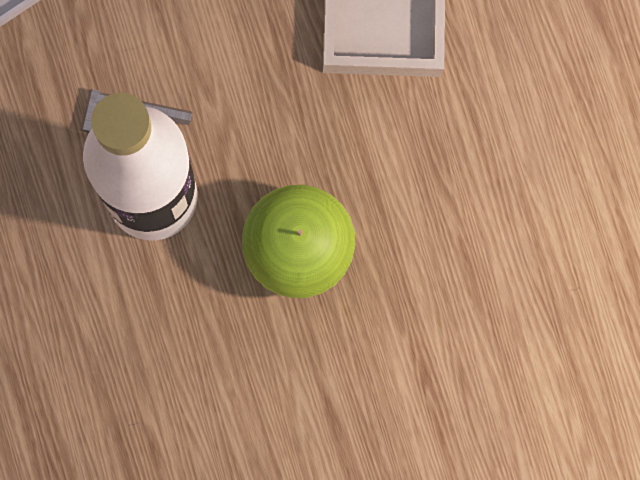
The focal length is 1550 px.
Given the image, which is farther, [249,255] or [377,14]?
[377,14]

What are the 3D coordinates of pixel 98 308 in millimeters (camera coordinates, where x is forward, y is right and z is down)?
(1018, -146, 45)

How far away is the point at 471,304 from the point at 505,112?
13.3 cm

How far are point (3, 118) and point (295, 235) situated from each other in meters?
0.223

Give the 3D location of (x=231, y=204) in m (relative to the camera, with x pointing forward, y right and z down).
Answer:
(1.031, -0.059, -0.024)

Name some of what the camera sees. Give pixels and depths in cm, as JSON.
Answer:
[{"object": "bottle", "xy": [140, 167], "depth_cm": 85.1}]

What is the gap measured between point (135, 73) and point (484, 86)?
23.6cm

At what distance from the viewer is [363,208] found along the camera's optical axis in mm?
1033

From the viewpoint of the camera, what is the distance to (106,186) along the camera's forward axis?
87.7 cm

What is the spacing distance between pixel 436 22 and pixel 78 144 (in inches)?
9.94

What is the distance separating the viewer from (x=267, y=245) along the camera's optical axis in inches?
37.99

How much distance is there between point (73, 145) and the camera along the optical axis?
3.387 ft

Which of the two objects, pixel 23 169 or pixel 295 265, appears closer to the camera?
pixel 295 265

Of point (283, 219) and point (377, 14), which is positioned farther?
point (377, 14)

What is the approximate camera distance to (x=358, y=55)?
104.5cm

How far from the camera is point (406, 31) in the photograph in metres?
1.048

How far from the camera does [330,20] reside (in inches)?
40.47

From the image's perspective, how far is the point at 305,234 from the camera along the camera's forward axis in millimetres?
961
